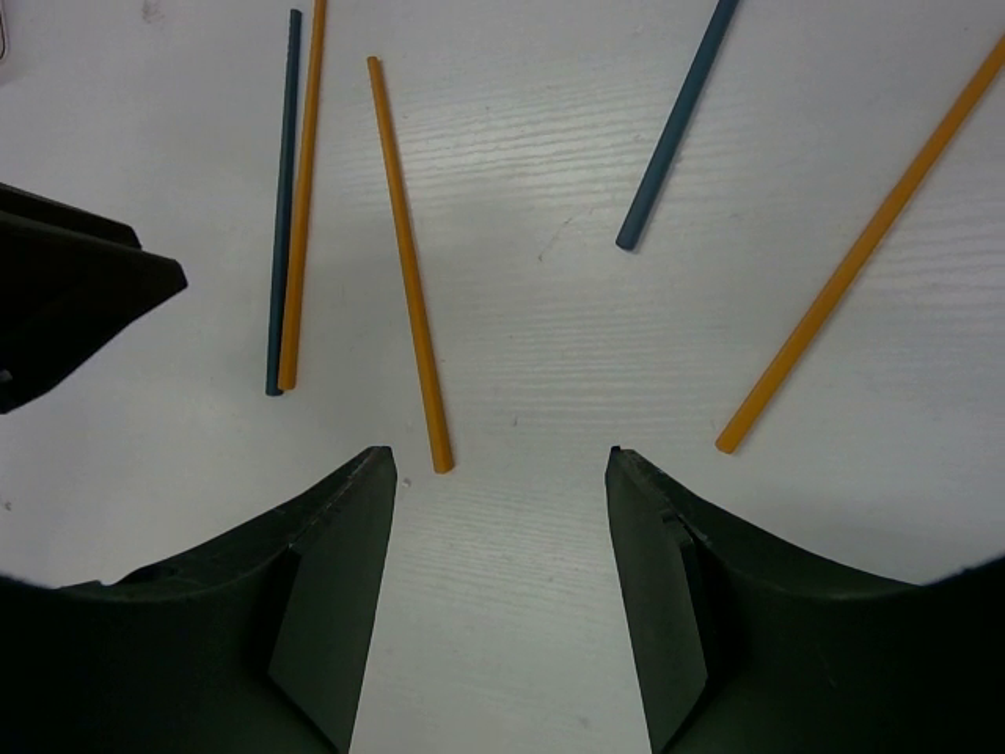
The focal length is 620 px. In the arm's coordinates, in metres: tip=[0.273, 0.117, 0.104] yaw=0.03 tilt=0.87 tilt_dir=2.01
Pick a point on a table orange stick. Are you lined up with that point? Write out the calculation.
Table orange stick: pixel (393, 161)
Spot straight below the gripper: (614, 408)
Offset right in the image ≈ -0.098 m
Offset up in the image ≈ 0.105 m
Image right, in the arm's axes = (cos(yaw), sin(yaw)) = (cos(0.03), sin(0.03)) = (1.000, 0.030)
Image up, in the arm's axes = (-sin(yaw), cos(yaw)) = (-0.030, 1.000)
Move = offset right × image right + offset up × image up = -0.098 × (1.000, 0.030) + 0.105 × (-0.030, 1.000) = (-0.101, 0.102) m
Goal = tip + move = (0.273, 0.117) + (-0.101, 0.102) = (0.172, 0.219) m
Distance to move = √((-0.101)² + 0.102²) = 0.144 m
Lined up (within 0.02 m)? 0.144 ≥ 0.02, so no
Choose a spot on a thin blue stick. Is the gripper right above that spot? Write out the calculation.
Thin blue stick: pixel (671, 137)
Spot straight below the gripper: (614, 408)
Offset right in the image ≈ 0.022 m
Offset up in the image ≈ 0.098 m
Image right, in the arm's axes = (cos(yaw), sin(yaw)) = (cos(0.03), sin(0.03)) = (1.000, 0.030)
Image up, in the arm's axes = (-sin(yaw), cos(yaw)) = (-0.030, 1.000)
Move = offset right × image right + offset up × image up = 0.022 × (1.000, 0.030) + 0.098 × (-0.030, 1.000) = (0.019, 0.099) m
Goal = tip + move = (0.273, 0.117) + (0.019, 0.099) = (0.292, 0.216) m
Distance to move = √(0.019² + 0.099²) = 0.101 m
Lined up (within 0.02 m)? 0.101 ≥ 0.02, so no
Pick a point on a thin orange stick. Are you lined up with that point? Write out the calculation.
Thin orange stick: pixel (305, 173)
Spot straight below the gripper: (614, 408)
Offset right in the image ≈ -0.149 m
Offset up in the image ≈ 0.106 m
Image right, in the arm's axes = (cos(yaw), sin(yaw)) = (cos(0.03), sin(0.03)) = (1.000, 0.030)
Image up, in the arm's axes = (-sin(yaw), cos(yaw)) = (-0.030, 1.000)
Move = offset right × image right + offset up × image up = -0.149 × (1.000, 0.030) + 0.106 × (-0.030, 1.000) = (-0.152, 0.102) m
Goal = tip + move = (0.273, 0.117) + (-0.152, 0.102) = (0.121, 0.219) m
Distance to move = √((-0.152)² + 0.102²) = 0.183 m
Lined up (within 0.02 m)? 0.183 ≥ 0.02, so no
